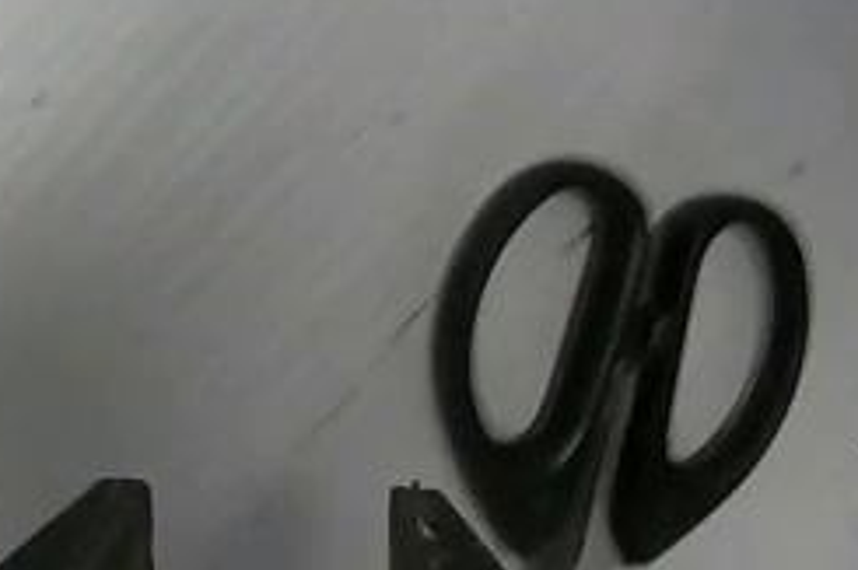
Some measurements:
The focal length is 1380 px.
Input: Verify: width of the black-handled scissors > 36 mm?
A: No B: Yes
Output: B
